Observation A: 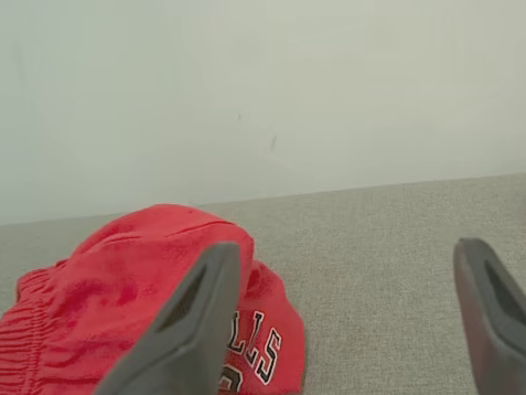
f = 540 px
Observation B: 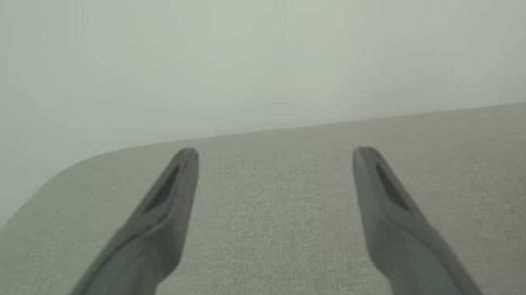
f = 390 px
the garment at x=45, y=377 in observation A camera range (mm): 229
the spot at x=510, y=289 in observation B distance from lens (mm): 242
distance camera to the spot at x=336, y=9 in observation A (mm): 581
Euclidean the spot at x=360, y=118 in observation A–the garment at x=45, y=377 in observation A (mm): 472
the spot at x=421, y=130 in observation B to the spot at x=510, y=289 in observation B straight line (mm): 226
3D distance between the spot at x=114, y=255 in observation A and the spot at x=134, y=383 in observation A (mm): 192
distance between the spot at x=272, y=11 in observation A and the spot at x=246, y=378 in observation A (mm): 436
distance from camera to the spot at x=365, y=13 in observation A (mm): 575
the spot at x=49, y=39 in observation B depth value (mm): 633
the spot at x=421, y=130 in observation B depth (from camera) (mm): 438
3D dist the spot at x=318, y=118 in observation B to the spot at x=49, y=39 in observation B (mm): 467
